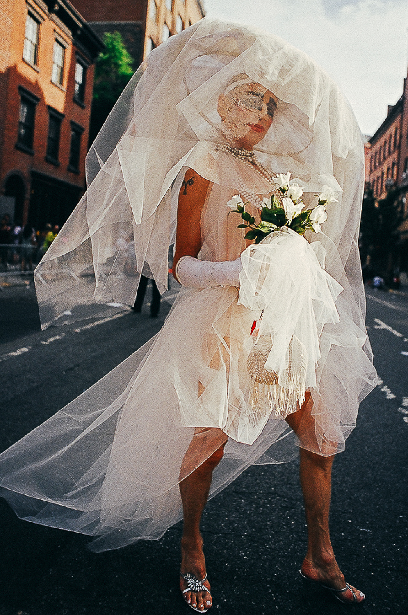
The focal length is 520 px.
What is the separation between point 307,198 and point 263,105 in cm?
40

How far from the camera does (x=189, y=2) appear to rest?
41.1m

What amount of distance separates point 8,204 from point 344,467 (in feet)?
58.1

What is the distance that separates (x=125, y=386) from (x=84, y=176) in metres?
28.1

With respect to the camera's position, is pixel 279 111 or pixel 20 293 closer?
pixel 279 111

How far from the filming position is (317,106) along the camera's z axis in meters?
1.95

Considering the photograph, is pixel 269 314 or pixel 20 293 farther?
pixel 20 293

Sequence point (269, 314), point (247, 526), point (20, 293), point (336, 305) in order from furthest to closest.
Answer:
point (20, 293) → point (247, 526) → point (336, 305) → point (269, 314)

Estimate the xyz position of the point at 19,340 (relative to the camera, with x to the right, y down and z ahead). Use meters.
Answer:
(-2.47, 0.44, 6.96)

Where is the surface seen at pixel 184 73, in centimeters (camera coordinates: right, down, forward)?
(-8, -94, 208)

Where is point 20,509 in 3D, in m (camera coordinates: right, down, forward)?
(-0.83, 0.92, 2.37)

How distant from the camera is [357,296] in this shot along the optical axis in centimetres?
223

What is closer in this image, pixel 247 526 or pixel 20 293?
pixel 247 526

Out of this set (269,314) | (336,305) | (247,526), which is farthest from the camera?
(247,526)

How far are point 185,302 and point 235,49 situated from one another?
1004 millimetres

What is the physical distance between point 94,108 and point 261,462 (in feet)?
111

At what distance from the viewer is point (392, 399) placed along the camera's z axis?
5.16 meters

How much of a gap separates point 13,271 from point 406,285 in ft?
96.0

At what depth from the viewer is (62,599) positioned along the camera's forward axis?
1.95 metres

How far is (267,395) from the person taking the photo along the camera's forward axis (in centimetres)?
194

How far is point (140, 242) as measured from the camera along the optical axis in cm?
219

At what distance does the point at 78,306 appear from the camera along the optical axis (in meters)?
2.57

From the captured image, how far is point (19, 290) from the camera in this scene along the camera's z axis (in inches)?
515
